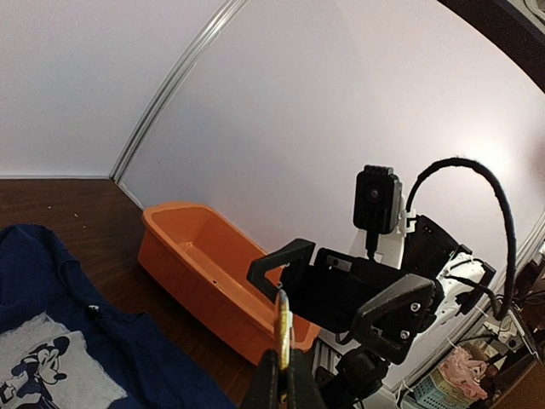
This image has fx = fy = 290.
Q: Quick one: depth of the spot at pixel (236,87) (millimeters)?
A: Approx. 688 mm.
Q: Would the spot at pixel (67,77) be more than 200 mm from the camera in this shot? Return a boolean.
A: True
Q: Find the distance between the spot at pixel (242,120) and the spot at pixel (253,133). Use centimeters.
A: Approx. 4.6 cm.
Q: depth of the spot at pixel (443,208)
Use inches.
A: Approx. 24.0 in.
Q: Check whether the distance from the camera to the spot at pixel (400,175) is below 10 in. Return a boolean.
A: False
